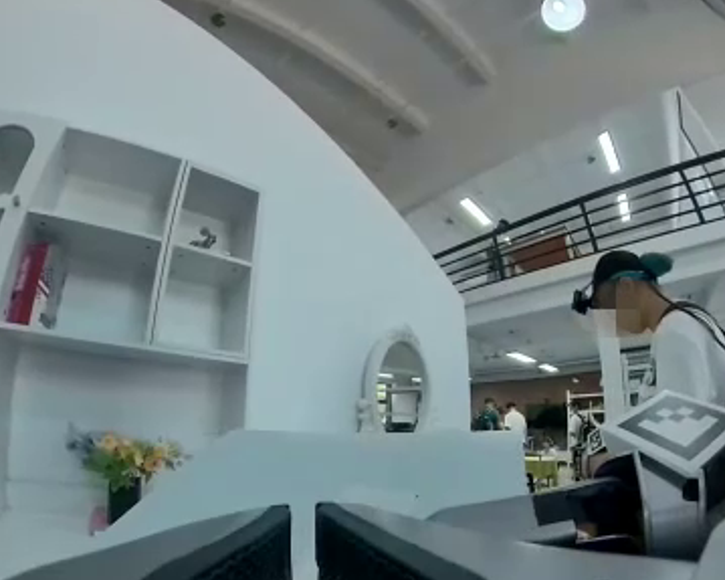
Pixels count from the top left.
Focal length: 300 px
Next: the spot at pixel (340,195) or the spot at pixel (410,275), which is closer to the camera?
spot at pixel (340,195)
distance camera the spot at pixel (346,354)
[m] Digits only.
1.470
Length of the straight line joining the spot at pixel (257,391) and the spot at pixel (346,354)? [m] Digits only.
0.523
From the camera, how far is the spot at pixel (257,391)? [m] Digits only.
1.062
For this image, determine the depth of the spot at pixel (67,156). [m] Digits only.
0.723
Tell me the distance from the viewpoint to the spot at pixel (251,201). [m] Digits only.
1.109
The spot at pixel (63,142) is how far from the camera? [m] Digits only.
0.665
